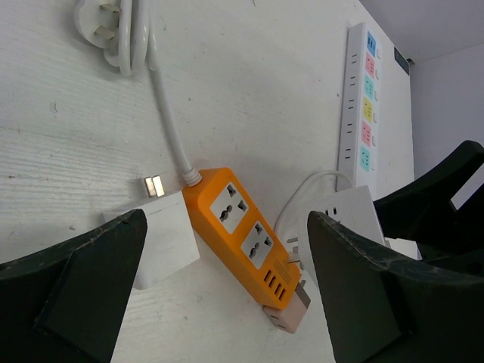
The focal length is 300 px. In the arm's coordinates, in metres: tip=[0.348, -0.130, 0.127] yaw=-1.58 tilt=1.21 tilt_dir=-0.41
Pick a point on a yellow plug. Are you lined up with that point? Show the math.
Yellow plug: pixel (225, 217)
Where the gripper would land, going straight down: (148, 221)
Gap right in the picture: about 0.074 m
Gap up in the picture: about 0.006 m
Picture right, in the arm's axes = (cos(yaw), sin(yaw)) = (cos(-1.58), sin(-1.58)) = (-0.009, -1.000)
Picture up, in the arm's axes = (-sin(yaw), cos(yaw)) = (1.000, -0.009)
Move = gap right * picture right + gap up * picture up = 0.074 * (-0.009, -1.000) + 0.006 * (1.000, -0.009) = (0.005, -0.074) m
Target = tip + move = (0.348, -0.130) + (0.005, -0.074) = (0.353, -0.204) m
Length of the move = sqrt(0.005^2 + (-0.074)^2) = 0.074 m
Lined up (within 0.02 m)? 0.074 >= 0.02, so no
